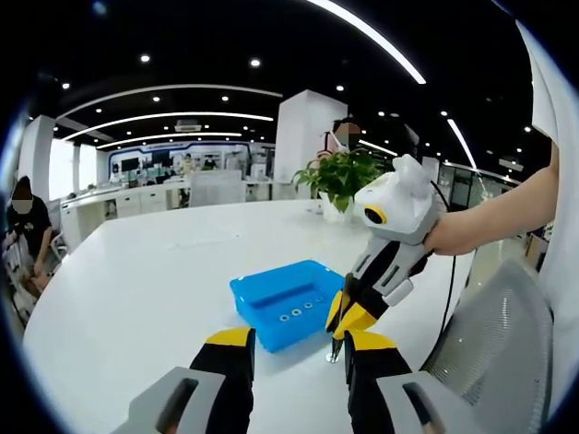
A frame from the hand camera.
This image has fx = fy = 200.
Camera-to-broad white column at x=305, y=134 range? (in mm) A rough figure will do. 2898
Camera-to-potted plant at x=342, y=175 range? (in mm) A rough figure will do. 721
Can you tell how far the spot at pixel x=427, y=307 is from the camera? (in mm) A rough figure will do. 280
